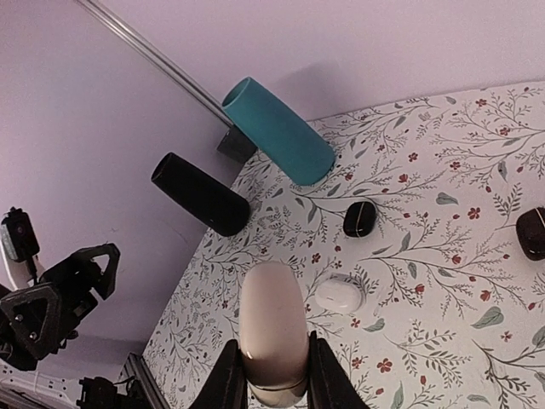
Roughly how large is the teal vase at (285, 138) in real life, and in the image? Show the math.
Actual size ≈ 22.1 cm
Endpoints: (233, 88), (324, 175)
Apparent size = √((324 − 233)² + (175 − 88)²) = 126 px
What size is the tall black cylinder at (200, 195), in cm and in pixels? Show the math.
Actual size ≈ 22.2 cm
Endpoints: (157, 166), (244, 225)
Apparent size = √((244 − 157)² + (225 − 166)²) = 105 px
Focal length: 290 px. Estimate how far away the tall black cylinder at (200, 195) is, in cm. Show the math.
Depth = focal length × actual size ÷ apparent size = 290 × 22.2 ÷ 105 = 61.3 cm
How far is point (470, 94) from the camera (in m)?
0.369
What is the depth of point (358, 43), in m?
0.424
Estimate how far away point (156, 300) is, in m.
0.724
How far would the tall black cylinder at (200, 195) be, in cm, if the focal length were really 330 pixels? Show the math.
Depth = focal length × actual size ÷ apparent size = 330 × 22.2 ÷ 105 = 69.8 cm
